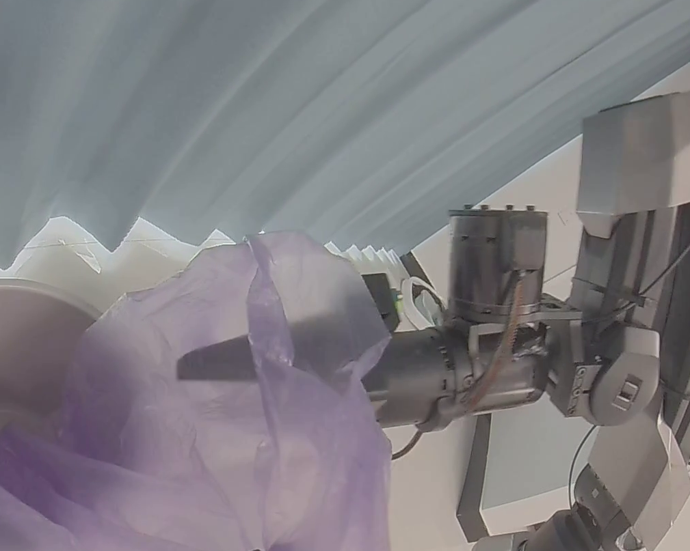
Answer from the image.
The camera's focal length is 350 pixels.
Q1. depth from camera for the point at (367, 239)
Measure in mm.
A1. about 1512mm

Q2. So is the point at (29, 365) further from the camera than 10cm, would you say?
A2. yes

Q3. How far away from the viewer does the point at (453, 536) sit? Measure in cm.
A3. about 105.1cm

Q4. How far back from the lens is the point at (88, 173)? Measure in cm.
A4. about 48.1cm

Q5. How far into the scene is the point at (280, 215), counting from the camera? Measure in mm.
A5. about 901mm

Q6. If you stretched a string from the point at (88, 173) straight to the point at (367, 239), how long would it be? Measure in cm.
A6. about 114.1cm

